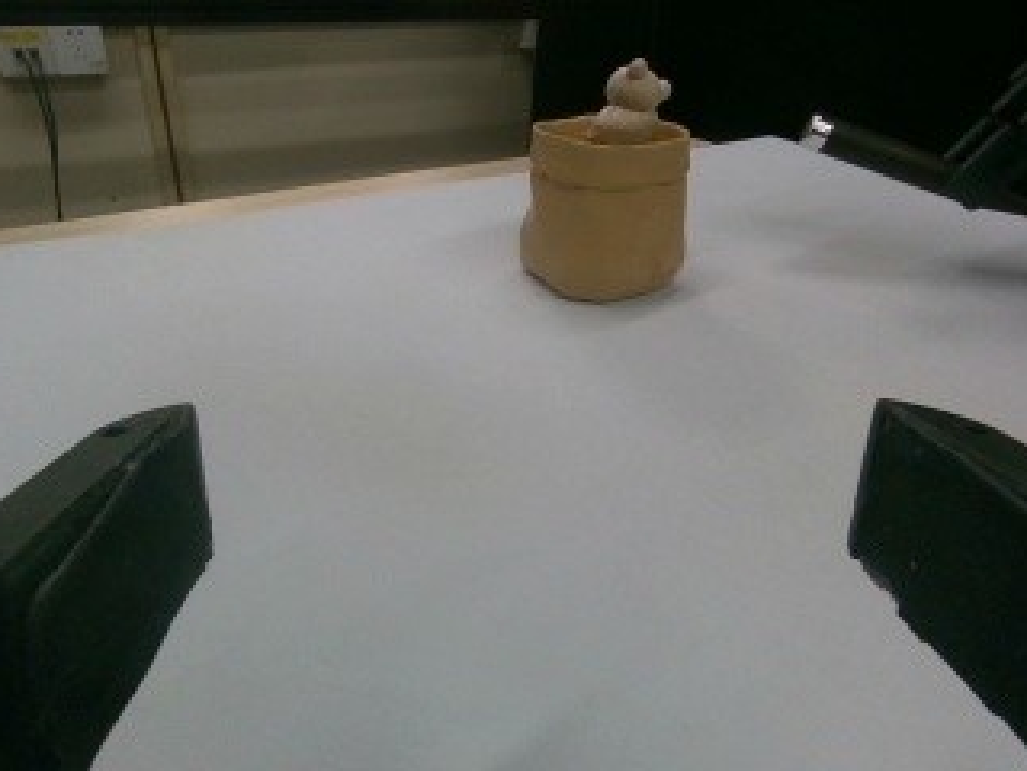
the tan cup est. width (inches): 3.0
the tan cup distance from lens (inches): 12.9
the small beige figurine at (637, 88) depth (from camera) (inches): 13.4
